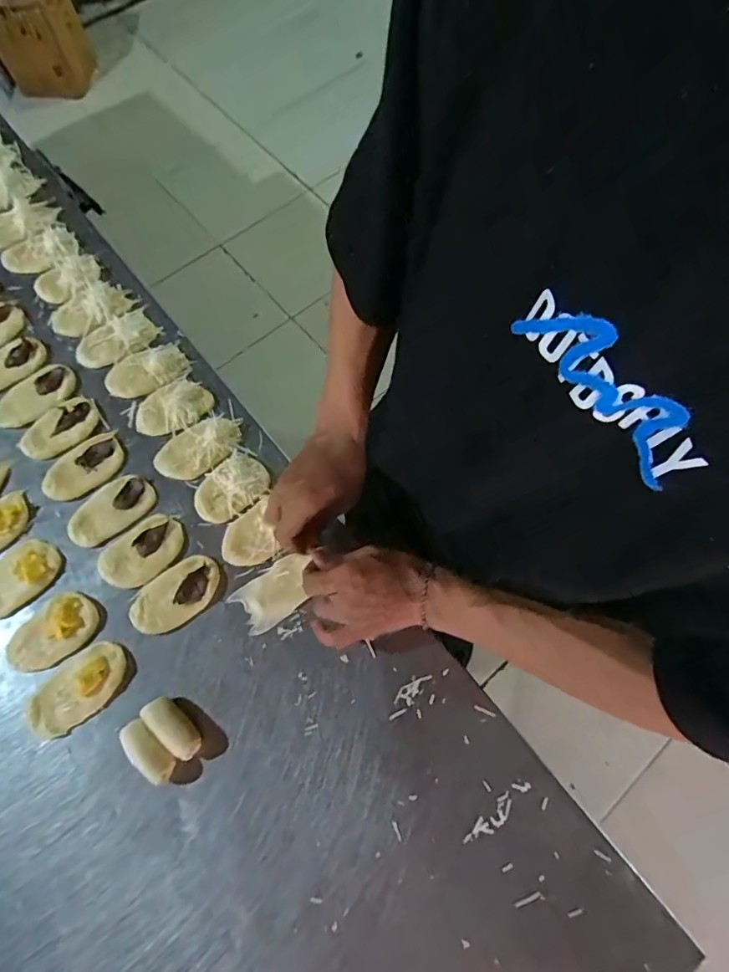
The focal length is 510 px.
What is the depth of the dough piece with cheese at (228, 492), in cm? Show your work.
Edges: (198, 515), (262, 464)
Actual size ~ 9.1 cm
Size in the image = sqrt((262 - 198)**2 + (515 - 464)**2) = 82 px
Depth = focal length * actual size / size in the image = 510 * 9.1 / 82 = 56.6 cm
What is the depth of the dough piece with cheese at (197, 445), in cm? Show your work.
Edges: (159, 473), (240, 421)
Actual size ~ 11.0 cm
Size in the image = sqrt((240 - 159)**2 + (473 - 421)**2) = 96 px
Depth = focal length * actual size / size in the image = 510 * 11.0 / 96 = 58.4 cm
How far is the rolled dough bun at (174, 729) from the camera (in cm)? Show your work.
Edges: (150, 702), (197, 755)
Actual size ~ 6.8 cm
Size in the image = sqrt((197 - 150)**2 + (755 - 702)**2) = 71 px
Depth = focal length * actual size / size in the image = 510 * 6.8 / 71 = 48.8 cm
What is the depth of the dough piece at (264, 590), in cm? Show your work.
Edges: (243, 608), (310, 560)
Actual size ~ 8.7 cm
Size in the image = sqrt((310 - 243)**2 + (608 - 560)**2) = 82 px
Depth = focal length * actual size / size in the image = 510 * 8.7 / 82 = 54.1 cm
